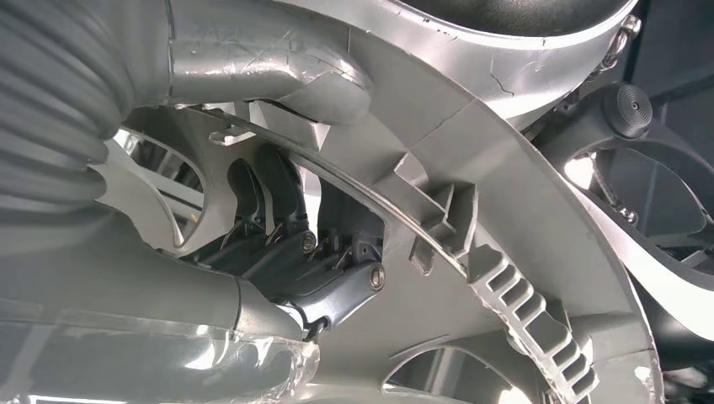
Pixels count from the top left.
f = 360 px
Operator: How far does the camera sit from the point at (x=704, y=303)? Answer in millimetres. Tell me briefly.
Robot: Relative to the camera, the point at (x=704, y=303) sits at a depth of 184 millimetres.
